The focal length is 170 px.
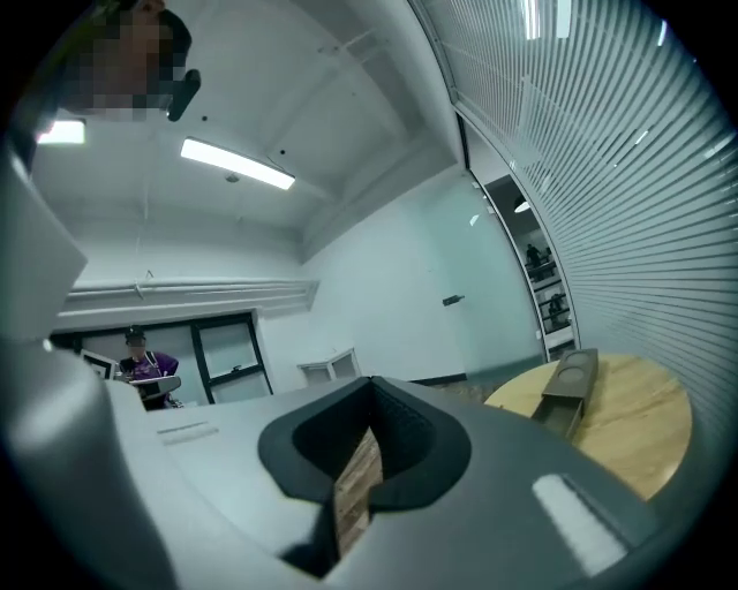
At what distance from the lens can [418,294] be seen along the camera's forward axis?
2.019 m

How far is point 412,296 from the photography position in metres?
2.058

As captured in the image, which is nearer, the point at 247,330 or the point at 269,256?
the point at 247,330

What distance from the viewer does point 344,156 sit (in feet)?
7.157

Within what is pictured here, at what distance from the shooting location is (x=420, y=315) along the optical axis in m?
2.020

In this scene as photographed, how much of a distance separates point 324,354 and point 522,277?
291.7 centimetres

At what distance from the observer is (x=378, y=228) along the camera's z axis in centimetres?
226.8

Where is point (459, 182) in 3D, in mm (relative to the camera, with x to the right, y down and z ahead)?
(1020, -1267, 1676)

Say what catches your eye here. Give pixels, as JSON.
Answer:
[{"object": "box", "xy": [571, 386]}]

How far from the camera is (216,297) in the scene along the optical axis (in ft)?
6.023

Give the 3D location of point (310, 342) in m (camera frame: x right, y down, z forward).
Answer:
(-1.047, 0.877, 2.905)

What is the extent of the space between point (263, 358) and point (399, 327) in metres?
2.066

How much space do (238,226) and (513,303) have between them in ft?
13.054

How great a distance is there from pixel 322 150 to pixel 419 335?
9.167 ft

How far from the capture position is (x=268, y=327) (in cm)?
240.8

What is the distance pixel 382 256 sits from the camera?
225.0 centimetres

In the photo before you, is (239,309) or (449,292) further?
(239,309)

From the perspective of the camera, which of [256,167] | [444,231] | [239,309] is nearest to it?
[256,167]
